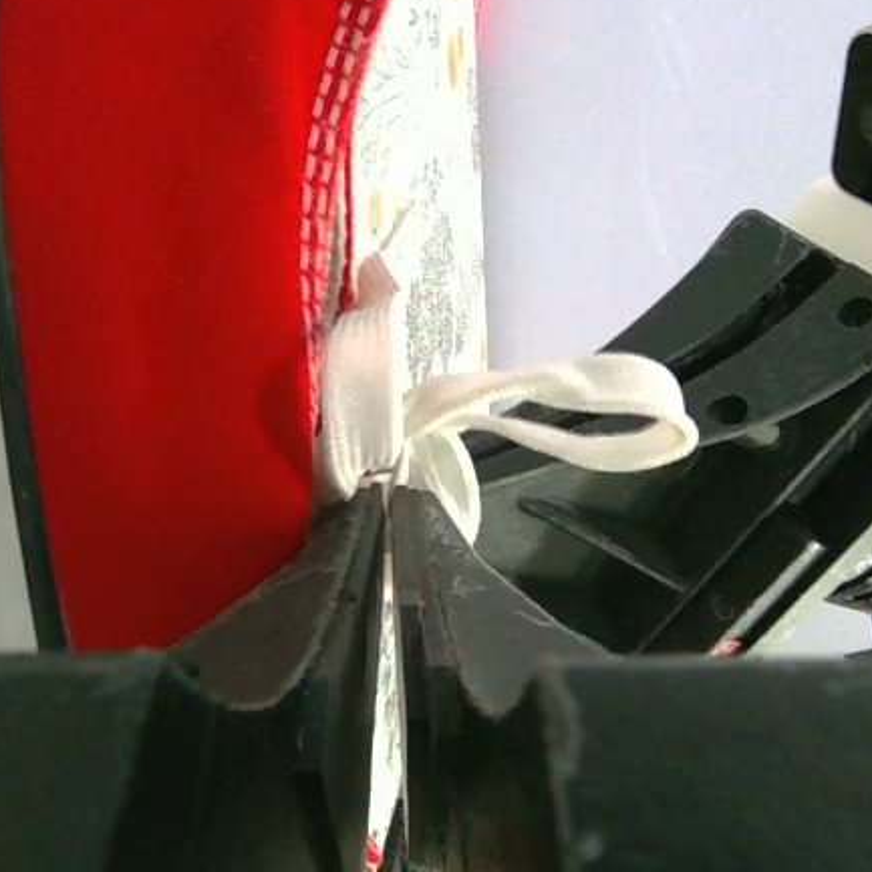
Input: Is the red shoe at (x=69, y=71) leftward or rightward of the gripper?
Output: left
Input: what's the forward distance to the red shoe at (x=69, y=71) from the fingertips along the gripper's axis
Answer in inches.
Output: 0.4in
